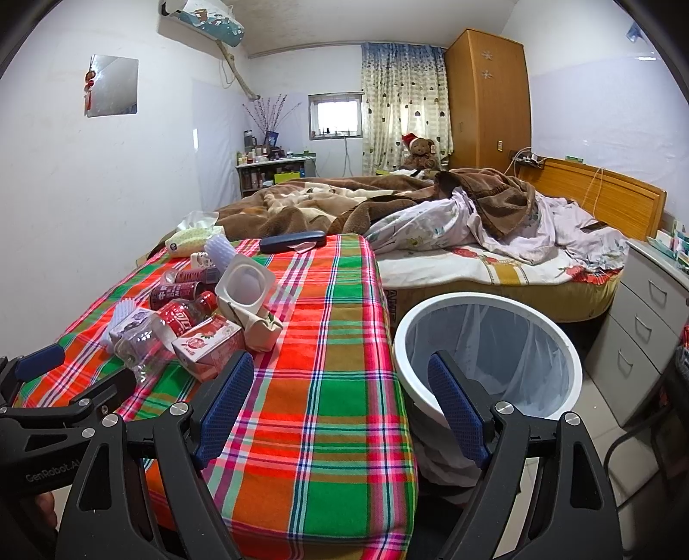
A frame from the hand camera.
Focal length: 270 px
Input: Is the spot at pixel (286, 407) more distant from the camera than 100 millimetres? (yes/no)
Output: yes
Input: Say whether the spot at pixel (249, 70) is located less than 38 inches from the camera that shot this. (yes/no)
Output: no
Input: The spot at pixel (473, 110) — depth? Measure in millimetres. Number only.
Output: 1594
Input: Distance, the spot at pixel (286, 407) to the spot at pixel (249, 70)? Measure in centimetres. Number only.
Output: 326.6
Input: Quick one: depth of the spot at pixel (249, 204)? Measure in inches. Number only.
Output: 41.2
